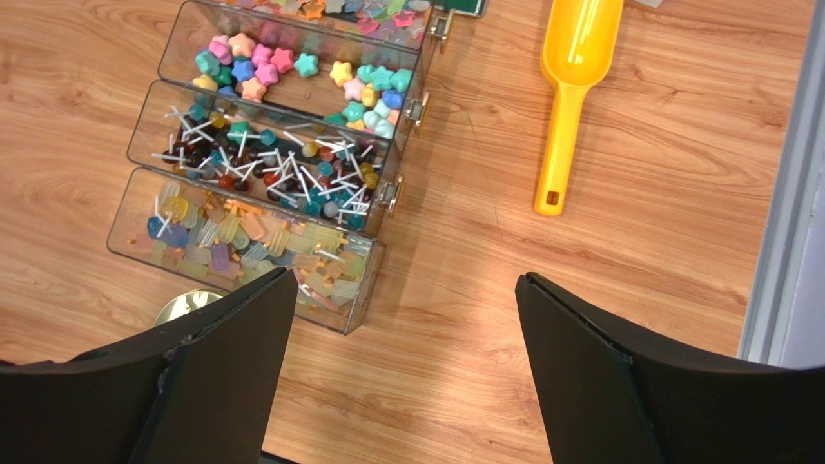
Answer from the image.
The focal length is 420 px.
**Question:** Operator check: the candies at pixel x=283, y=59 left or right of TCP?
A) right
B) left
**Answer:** B

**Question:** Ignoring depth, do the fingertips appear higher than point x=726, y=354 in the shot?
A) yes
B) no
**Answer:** A

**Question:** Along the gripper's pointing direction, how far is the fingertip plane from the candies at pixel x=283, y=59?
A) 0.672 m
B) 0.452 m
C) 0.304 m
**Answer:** C

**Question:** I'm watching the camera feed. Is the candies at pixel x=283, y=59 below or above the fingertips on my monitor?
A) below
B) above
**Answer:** B

